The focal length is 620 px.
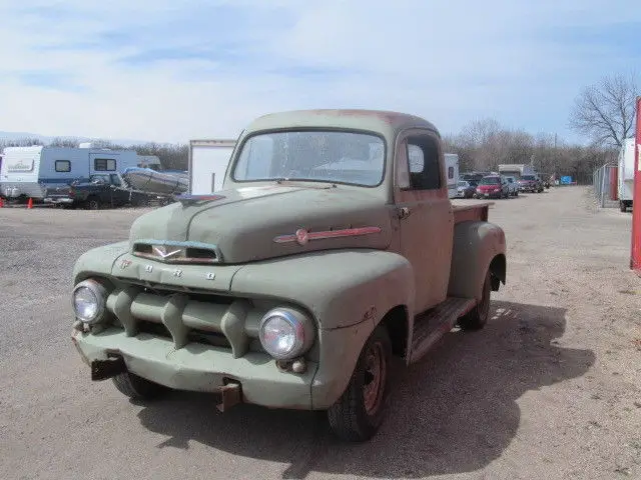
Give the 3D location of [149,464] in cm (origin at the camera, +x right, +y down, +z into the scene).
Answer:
(-98, 129, 358)

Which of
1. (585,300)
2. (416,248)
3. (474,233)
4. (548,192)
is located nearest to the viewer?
(416,248)

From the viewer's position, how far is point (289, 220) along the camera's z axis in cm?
386

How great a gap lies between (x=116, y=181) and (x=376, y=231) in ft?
82.7

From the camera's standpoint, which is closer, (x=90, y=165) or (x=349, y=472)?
(x=349, y=472)

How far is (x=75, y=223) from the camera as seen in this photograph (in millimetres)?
18953

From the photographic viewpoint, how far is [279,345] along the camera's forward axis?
326cm

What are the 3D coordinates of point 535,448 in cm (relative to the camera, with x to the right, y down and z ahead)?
(133, 130, 386)

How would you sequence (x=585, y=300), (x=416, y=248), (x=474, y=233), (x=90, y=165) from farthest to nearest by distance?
1. (x=90, y=165)
2. (x=585, y=300)
3. (x=474, y=233)
4. (x=416, y=248)

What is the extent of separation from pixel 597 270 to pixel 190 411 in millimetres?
8681

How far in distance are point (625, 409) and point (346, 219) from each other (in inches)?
97.5

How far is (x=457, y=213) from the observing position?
20.1 feet

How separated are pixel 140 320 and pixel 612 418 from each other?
3272 millimetres

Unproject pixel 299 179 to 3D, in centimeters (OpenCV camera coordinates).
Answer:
(-16, -47, 485)

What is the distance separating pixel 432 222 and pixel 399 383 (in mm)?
1339

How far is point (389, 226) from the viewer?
14.7 feet

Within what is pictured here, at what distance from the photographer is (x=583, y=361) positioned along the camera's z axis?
5.64 meters

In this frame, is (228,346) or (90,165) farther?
(90,165)

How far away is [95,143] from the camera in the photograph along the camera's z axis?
47844 mm

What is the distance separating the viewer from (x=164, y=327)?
3.90m

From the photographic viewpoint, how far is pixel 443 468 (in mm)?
3572

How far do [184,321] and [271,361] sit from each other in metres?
0.59
